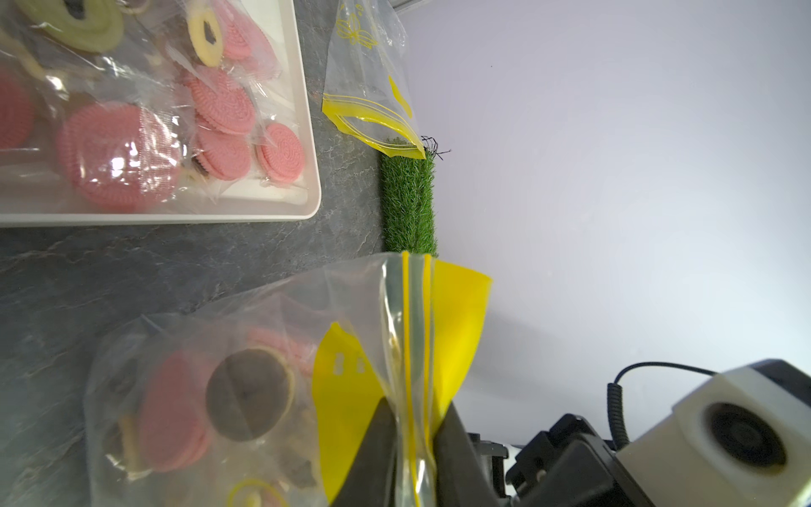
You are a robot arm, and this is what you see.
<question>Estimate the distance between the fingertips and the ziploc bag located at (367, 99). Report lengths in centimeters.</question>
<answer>33.7 centimetres.</answer>
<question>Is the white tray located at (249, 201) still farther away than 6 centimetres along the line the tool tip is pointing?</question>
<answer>Yes.</answer>
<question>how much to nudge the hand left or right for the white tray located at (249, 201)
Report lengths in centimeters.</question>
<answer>Left 12.0 centimetres.</answer>
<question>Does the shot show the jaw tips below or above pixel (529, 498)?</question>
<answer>Above.</answer>
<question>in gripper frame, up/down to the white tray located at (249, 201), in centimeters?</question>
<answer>Up 2.2 centimetres.</answer>
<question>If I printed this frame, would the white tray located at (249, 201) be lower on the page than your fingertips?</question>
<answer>No.</answer>
